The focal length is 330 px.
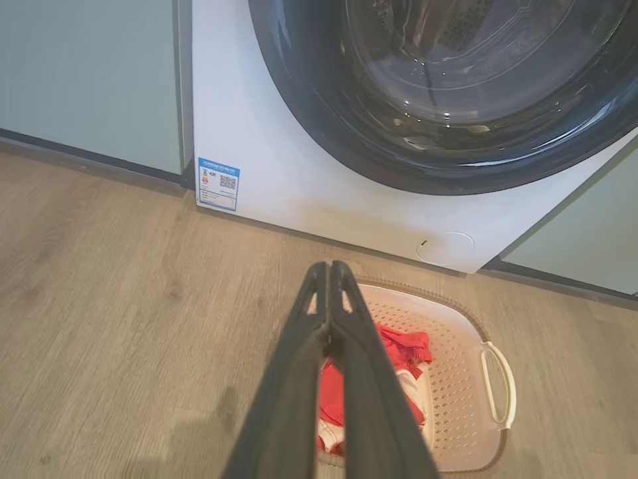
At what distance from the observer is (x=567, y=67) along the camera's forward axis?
1.158 ft

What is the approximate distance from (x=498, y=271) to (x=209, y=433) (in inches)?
27.52

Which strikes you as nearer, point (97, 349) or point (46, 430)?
point (46, 430)

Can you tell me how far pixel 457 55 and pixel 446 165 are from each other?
5.44 inches

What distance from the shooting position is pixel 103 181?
64.6 centimetres

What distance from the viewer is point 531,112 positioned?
1.271ft

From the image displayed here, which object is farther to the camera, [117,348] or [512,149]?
[117,348]

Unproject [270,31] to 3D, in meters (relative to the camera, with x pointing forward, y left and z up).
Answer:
(0.341, 0.052, 0.221)

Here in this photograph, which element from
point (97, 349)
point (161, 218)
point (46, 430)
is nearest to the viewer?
point (46, 430)

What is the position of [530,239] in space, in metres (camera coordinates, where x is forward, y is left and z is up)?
(0.619, -0.417, -0.001)

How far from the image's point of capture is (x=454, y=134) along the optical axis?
0.425 m

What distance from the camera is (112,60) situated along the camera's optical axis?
1.396 feet

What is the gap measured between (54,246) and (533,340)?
3.066 feet

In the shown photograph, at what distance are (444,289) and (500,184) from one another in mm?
317

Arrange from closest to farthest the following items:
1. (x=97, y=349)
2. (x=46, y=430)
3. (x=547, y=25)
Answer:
(x=547, y=25) → (x=46, y=430) → (x=97, y=349)

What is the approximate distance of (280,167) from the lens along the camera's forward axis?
526 millimetres

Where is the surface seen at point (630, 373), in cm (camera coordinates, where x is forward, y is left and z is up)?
(70.5, -73.0, -31.7)

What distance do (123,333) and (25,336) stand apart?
12.5cm

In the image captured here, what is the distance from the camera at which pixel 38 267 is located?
0.523 m

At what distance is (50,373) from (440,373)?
22.04 inches

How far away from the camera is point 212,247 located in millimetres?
618

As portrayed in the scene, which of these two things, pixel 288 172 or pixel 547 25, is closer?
pixel 547 25

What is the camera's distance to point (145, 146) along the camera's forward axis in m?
0.539
